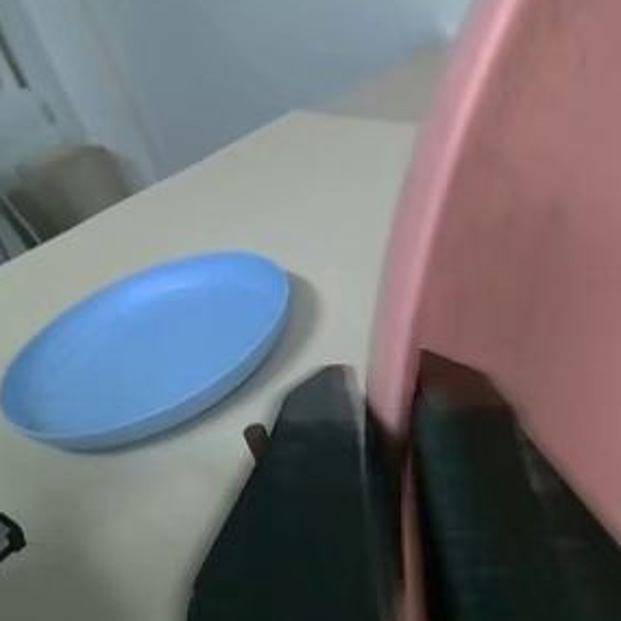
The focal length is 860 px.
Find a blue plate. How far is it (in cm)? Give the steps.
Location: (72, 391)
Endpoints: (10, 421), (288, 282)
Size in the image = √((288 − 10)² + (421 − 282)²) = 311 px
True size ≈ 19.1 cm
Depth = focal length × true size ÷ size in the image = 860 × 19.1 ÷ 311 = 52.8 cm
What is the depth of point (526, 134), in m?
0.098
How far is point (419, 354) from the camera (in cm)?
8.4
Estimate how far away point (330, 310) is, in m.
0.535
